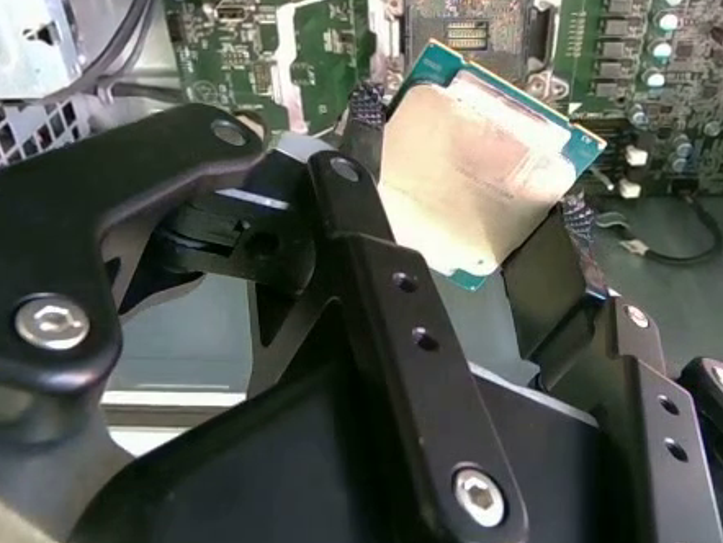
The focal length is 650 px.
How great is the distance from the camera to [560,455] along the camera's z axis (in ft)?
0.271

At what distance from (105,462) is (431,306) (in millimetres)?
41

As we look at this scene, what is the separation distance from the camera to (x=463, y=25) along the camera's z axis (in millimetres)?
294

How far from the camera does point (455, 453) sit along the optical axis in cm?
6.6

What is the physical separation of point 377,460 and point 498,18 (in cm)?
26.5

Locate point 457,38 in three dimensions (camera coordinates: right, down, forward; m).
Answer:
(0.045, -0.110, 0.299)

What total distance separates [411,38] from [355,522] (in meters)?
0.271

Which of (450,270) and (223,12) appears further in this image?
(223,12)

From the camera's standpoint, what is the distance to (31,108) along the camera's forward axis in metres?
0.313

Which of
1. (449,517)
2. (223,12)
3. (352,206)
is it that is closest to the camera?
(449,517)

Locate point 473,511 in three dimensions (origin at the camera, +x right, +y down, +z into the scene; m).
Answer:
(0.011, 0.022, 0.062)

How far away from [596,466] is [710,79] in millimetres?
284

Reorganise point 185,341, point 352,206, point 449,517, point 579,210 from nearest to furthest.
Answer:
point 449,517, point 352,206, point 579,210, point 185,341

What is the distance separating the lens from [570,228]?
0.138 metres

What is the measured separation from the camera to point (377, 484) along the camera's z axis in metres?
0.068

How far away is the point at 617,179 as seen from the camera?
0.329 metres

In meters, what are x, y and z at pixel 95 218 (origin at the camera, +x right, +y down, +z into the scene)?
(-0.031, -0.006, 0.078)

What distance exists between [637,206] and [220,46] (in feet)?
0.761

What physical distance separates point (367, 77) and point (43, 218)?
0.260m

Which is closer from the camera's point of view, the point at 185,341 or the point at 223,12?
the point at 185,341

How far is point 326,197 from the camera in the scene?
0.332 feet

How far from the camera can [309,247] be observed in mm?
109
